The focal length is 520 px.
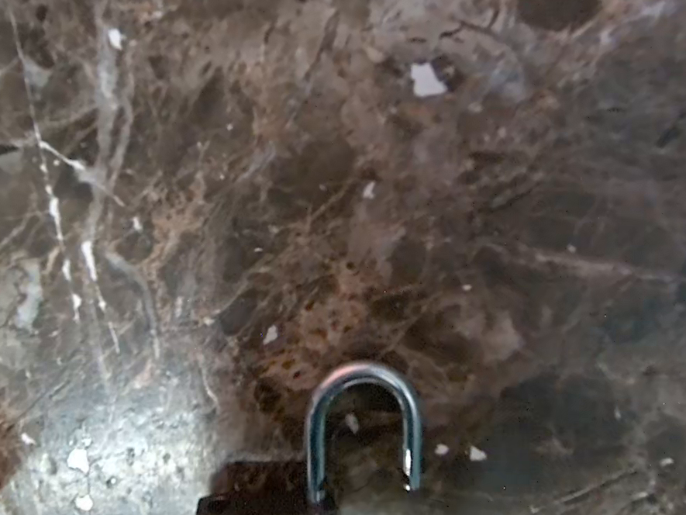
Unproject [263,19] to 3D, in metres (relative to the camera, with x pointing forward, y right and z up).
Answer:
(0.109, -0.017, 0.046)

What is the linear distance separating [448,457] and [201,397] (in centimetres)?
5.9

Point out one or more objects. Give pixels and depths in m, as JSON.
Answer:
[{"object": "counter", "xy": [598, 182], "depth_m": 0.117}]

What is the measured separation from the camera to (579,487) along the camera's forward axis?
126mm

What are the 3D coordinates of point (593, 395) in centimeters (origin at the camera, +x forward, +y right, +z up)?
(12.3, 5.5, -2.9)

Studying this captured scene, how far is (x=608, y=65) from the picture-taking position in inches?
4.46

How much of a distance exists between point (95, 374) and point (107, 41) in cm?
7.0

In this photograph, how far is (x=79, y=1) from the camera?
0.348ft

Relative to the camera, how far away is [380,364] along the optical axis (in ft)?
0.385

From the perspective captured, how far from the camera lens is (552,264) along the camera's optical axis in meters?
0.119

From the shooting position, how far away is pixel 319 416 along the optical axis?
0.119 metres

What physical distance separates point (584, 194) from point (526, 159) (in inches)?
0.56

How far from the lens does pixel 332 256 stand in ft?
0.382

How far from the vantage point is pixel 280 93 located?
111 millimetres

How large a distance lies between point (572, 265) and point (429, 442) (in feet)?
0.160
